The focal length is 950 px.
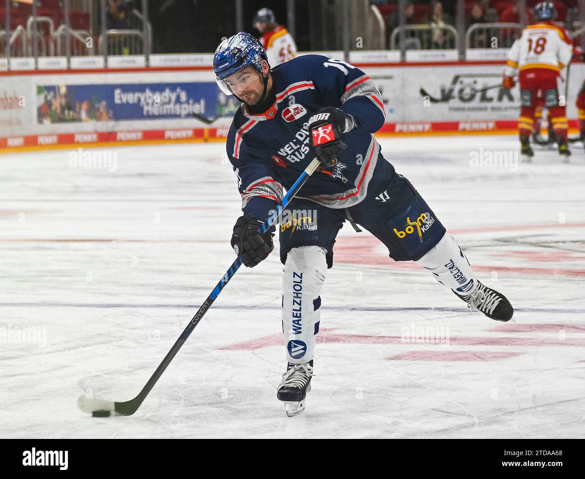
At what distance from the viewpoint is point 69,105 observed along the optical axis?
13.3 metres

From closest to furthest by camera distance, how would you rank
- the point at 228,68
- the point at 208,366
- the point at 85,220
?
the point at 228,68 < the point at 208,366 < the point at 85,220

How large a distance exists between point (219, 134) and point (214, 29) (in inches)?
62.6

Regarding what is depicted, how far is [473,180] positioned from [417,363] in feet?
19.8

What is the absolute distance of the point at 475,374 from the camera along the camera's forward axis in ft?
11.4

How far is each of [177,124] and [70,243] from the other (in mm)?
8153

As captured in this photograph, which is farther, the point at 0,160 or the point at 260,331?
the point at 0,160

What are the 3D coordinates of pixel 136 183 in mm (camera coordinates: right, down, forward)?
(-1557, -555, 9500)

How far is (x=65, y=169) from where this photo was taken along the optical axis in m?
10.8

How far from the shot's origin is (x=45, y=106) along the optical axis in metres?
13.1

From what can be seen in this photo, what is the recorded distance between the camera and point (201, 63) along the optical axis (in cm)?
1432

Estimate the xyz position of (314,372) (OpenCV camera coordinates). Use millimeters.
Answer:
(81, 494, 3547)

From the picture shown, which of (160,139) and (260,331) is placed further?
(160,139)

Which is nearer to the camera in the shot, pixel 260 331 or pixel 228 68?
pixel 228 68

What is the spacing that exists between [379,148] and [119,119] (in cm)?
1089

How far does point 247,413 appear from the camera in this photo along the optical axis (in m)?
3.08

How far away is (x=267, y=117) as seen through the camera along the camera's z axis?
10.6ft

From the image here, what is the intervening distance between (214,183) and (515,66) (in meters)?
4.32

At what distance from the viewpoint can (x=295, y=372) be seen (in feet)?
10.5

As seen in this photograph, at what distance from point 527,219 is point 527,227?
332 mm

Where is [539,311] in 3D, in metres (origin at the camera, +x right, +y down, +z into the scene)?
(1.14, 0.33, 4.40)

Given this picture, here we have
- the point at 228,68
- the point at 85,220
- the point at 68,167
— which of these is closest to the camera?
the point at 228,68

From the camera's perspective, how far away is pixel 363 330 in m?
4.12
